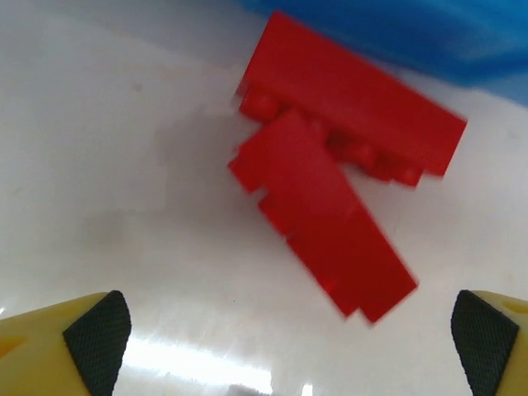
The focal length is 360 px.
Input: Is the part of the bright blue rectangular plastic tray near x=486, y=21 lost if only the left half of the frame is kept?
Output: Yes
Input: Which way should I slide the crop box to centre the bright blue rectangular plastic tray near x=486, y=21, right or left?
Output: Right
